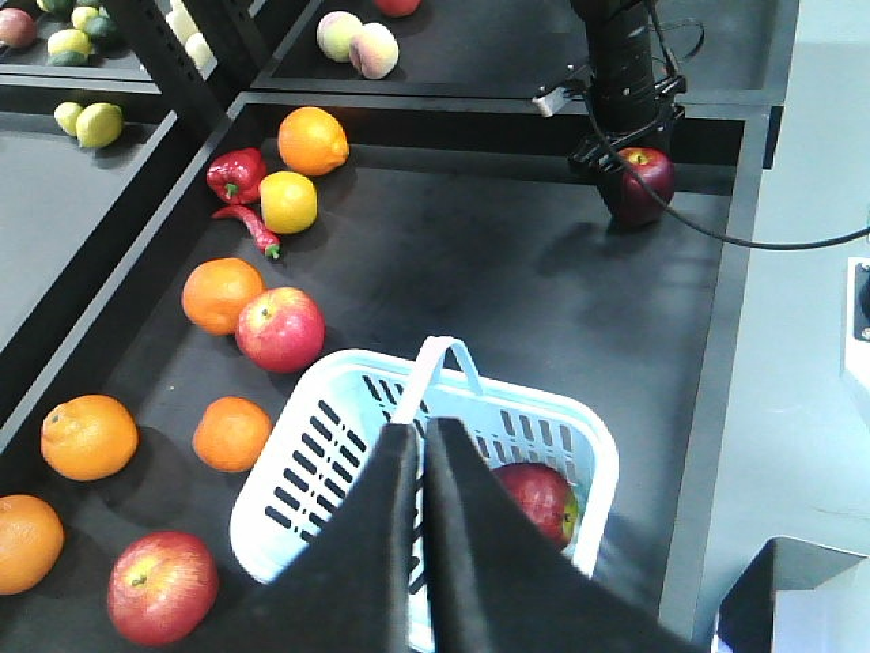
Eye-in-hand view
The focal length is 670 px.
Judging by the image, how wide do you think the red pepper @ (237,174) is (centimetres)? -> 8.3 cm
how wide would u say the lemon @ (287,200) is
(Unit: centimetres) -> 7.1 cm
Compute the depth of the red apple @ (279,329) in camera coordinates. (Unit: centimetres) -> 72.3 cm
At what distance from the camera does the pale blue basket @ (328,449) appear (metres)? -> 0.608 m
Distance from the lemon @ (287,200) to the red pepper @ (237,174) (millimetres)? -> 122 mm
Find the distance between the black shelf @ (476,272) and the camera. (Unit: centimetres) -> 79.5 cm
